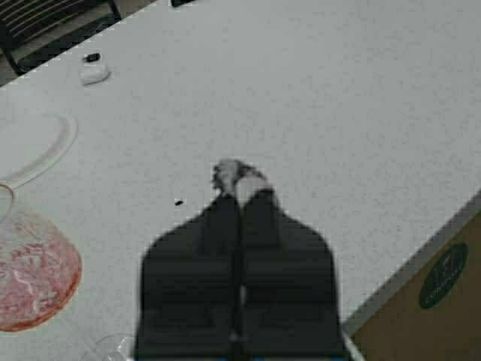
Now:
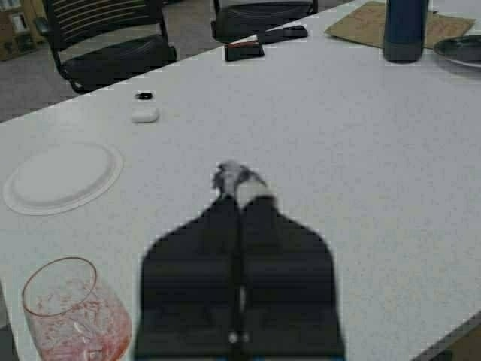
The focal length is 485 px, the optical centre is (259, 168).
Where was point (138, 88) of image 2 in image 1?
[83, 52]
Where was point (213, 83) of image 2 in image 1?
[163, 31]
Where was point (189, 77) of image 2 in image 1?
[137, 31]
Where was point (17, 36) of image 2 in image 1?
out of view
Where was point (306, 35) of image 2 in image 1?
out of view
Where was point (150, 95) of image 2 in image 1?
[98, 56]
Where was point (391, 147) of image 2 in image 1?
[360, 45]
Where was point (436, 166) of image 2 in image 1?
[412, 52]
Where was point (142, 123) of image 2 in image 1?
[93, 84]
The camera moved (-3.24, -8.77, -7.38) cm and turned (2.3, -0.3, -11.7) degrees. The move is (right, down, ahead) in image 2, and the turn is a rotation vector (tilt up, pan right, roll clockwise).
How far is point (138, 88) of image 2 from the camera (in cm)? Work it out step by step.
Match in image 1: (83, 52)
Lens distortion: small
Corrected for the turn = (83, 52) rotated by (-2.3, 0.3, 11.7) degrees = (112, 40)
Parallax in y = 40 - 88 = -48 px
Pixels from centre = 40 - 168 = -128 px
Depth = (focal length × move down - pixels from centre × move ahead) / parallax = (485 × (-8.77) - (-128) × (-7.38)) / (-48) = (-4253.45 - 944.64) / (-48) = -5198.09 / (-48) = 108.3 cm
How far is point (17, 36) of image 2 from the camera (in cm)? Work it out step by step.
Match in image 1: out of view, so can't triangulate
Depth ≈ 344.3 cm
